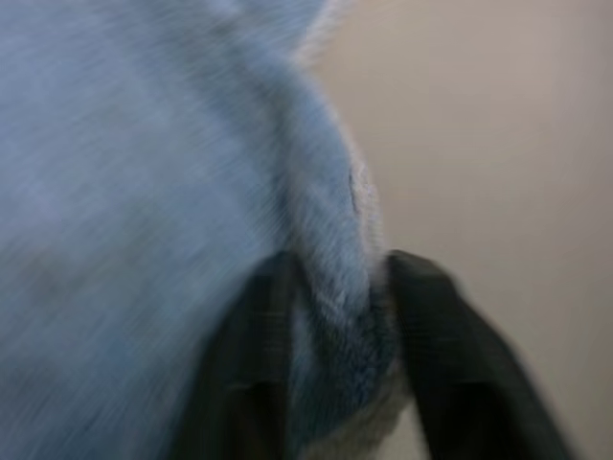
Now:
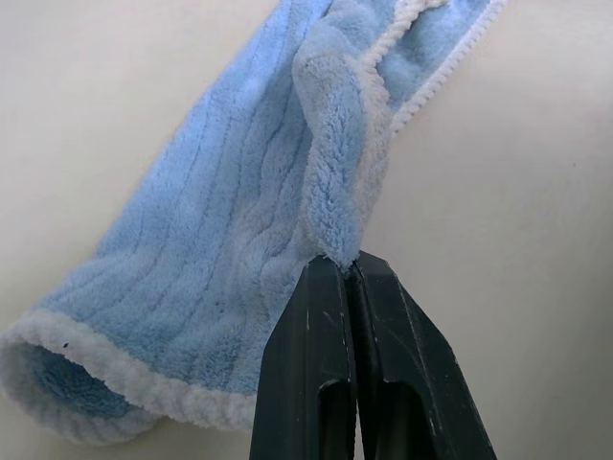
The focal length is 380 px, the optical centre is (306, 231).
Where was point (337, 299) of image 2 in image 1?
on the gripper
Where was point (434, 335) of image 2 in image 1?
on the gripper
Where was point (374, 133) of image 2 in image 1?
moved
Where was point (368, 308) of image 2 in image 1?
on the gripper
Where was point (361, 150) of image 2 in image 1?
moved
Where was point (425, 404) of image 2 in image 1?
on the gripper
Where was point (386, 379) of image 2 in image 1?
on the gripper
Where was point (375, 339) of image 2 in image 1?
on the gripper
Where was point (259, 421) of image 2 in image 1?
on the gripper
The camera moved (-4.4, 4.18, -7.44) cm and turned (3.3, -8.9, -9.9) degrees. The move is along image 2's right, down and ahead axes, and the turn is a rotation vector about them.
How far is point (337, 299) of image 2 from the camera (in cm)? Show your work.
Same point in image 1: it moves with the camera, so can't triangulate
Depth by eye ≈ 7.0 cm
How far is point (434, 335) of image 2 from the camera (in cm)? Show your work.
Same point in image 1: it moves with the camera, so can't triangulate
Depth by eye ≈ 6.5 cm
